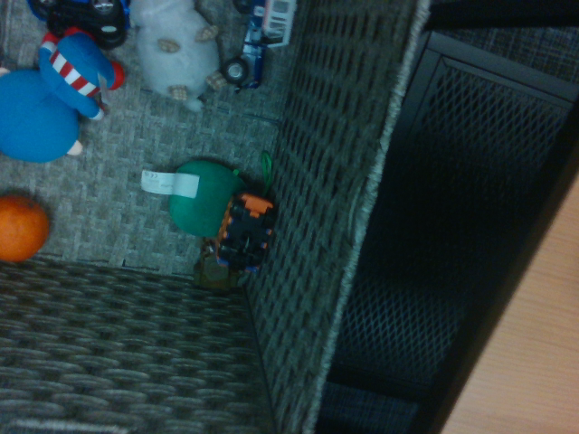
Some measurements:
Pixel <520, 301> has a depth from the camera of 249 mm.
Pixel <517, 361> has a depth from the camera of 261 mm.
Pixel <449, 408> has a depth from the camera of 267 mm.
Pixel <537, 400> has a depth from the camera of 270 mm.
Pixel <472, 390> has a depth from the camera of 263 mm.
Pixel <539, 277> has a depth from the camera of 247 mm.
